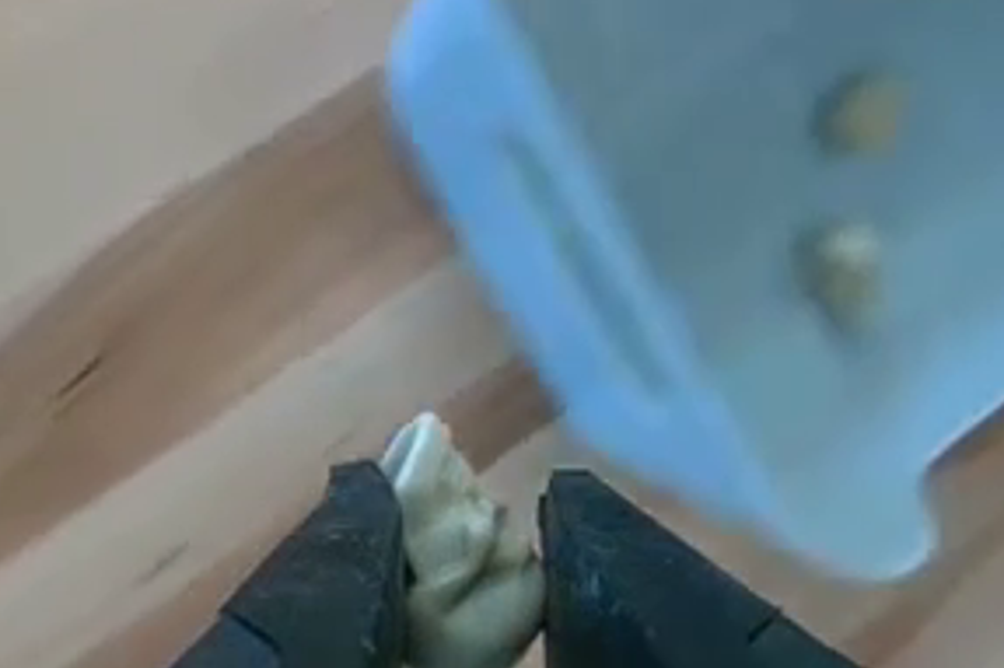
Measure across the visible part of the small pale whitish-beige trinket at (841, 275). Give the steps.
True size ≈ 2.6 cm
Edges: (841, 222), (841, 327)
Apparent size = 327 − 222 = 105 px
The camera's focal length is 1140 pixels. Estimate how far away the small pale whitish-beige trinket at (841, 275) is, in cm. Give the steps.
Depth = focal length × true size ÷ apparent size = 1140 × 2.6 ÷ 105 = 28.2 cm
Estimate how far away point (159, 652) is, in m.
0.236
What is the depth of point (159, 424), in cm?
23.7
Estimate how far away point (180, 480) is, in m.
0.238
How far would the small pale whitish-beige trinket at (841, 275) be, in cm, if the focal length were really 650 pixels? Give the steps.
Depth = focal length × true size ÷ apparent size = 650 × 2.6 ÷ 105 = 16.1 cm
